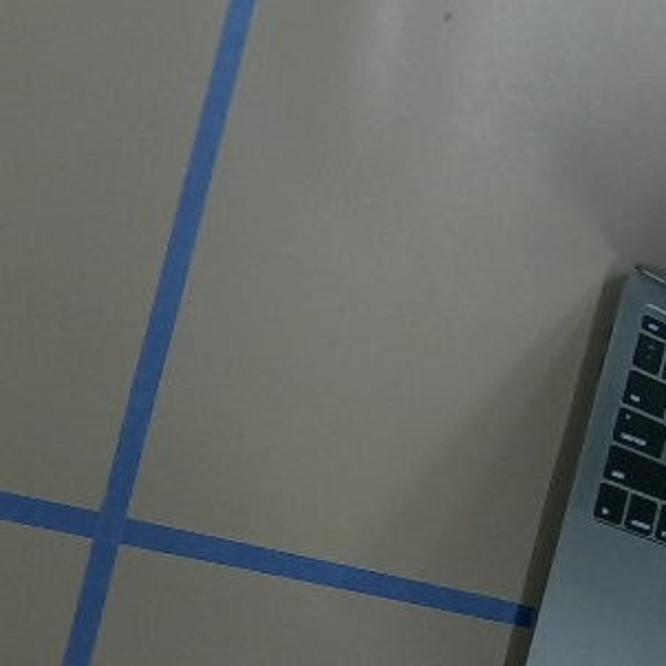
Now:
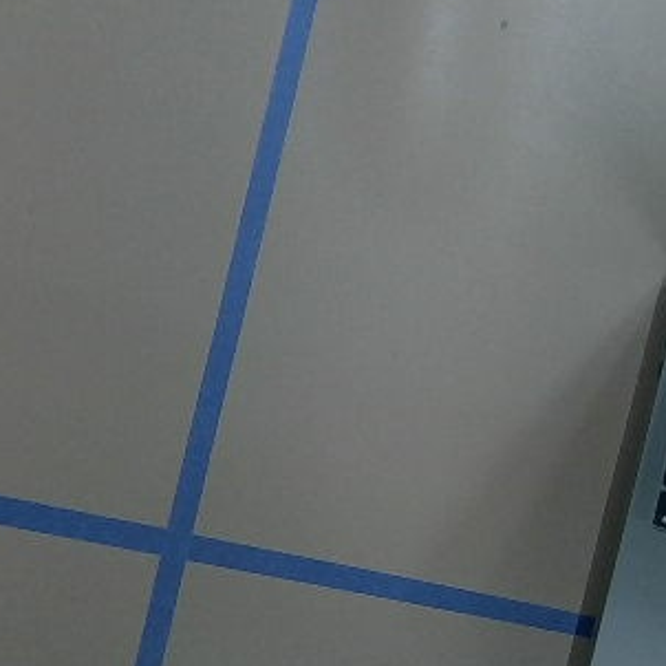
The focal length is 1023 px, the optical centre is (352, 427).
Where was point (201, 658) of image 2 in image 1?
[133, 641]
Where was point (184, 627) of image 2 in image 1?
[116, 610]
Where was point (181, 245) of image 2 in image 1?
[118, 229]
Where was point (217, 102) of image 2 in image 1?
[156, 88]
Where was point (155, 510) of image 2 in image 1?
[88, 493]
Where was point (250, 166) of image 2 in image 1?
[189, 152]
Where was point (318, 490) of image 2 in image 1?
[255, 476]
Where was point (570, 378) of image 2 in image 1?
[511, 369]
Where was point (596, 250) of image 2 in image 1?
[539, 243]
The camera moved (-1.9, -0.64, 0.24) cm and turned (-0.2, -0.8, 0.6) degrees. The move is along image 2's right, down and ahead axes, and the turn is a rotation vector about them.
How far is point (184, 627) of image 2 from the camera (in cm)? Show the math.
Match in image 1: (116, 610)
Lens distortion: small
Without the rotation = (116, 610) rotated by (0.2, 0.8, -0.6) degrees = (133, 608)
Disparity in x = 133 - 184 = -51 px
Pixels from centre = 133 - 352 = -219 px
Depth = (focal length * move right - pixels from centre * move ahead) / disparity = (1023 * (-1.9) - (-219) * 0.24) / (-51) = (-1943.7 - (-52.56)) / (-51) = -1891.14 / (-51) = 37.1 cm
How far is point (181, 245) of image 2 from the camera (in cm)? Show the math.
Match in image 1: (118, 229)
Lens distortion: small
Without the rotation = (118, 229) rotated by (0.2, 0.8, -0.6) degrees = (131, 228)
Disparity in x = 131 - 181 = -50 px
Pixels from centre = 131 - 352 = -221 px
Depth = (focal length * move right - pixels from centre * move ahead) / disparity = (1023 * (-1.9) - (-221) * 0.24) / (-50) = (-1943.7 - (-53.04)) / (-50) = -1890.66 / (-50) = 37.8 cm
